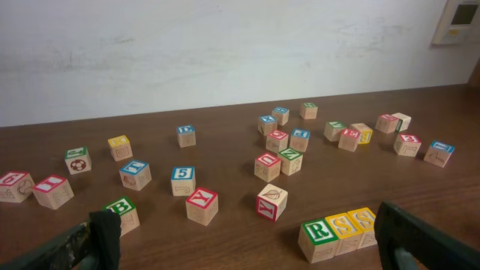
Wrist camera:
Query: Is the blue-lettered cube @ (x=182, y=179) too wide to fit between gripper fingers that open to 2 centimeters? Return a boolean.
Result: true
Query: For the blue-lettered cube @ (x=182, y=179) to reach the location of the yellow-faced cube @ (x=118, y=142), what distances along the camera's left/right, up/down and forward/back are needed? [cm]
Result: left 13.0 centimeters, up 4.9 centimeters, forward 8.0 centimeters
